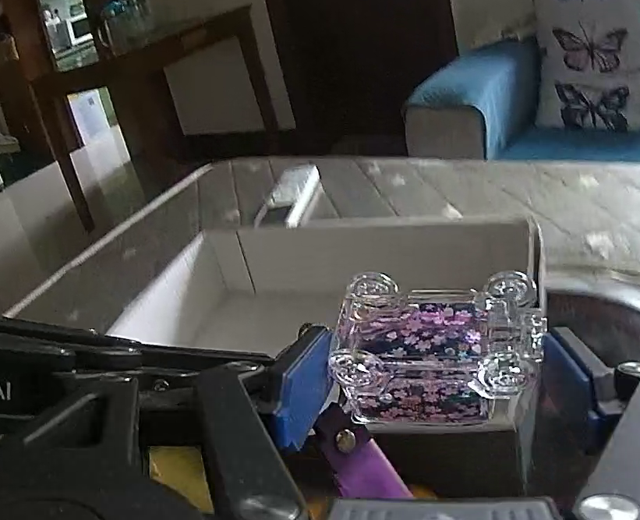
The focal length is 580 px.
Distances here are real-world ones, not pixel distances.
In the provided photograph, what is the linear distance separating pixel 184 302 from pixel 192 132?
8.984 feet

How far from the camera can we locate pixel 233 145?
9.552 ft

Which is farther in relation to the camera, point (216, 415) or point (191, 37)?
point (191, 37)

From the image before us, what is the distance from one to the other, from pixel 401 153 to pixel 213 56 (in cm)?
110.7

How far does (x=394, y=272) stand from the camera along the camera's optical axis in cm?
45.2

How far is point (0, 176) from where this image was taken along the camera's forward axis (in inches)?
151.88

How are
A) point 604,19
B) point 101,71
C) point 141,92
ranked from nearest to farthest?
point 604,19 < point 101,71 < point 141,92

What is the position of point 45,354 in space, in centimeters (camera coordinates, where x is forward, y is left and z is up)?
(11.4, 6.0, -2.1)

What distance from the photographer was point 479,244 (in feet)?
1.347

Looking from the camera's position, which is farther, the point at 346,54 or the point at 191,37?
the point at 346,54

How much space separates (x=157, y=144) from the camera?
3076 millimetres

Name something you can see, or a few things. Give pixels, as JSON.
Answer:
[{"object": "purple strap", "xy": [373, 468]}, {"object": "clear plastic toy car", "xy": [438, 347]}]

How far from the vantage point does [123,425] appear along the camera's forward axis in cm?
8.2

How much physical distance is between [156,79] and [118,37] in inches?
17.18

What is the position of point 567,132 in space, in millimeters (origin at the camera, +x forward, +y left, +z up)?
(1416, -655, 336)

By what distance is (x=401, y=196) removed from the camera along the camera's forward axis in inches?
24.83

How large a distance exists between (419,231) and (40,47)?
4.523 meters

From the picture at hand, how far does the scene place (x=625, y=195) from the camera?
0.509 meters
